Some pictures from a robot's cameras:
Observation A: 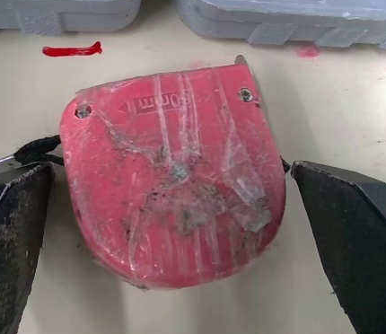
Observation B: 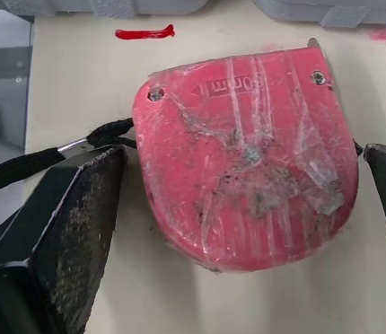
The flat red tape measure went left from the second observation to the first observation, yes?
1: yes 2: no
1
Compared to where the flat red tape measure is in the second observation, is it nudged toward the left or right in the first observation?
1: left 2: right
1
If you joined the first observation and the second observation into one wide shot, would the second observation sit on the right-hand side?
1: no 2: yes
1
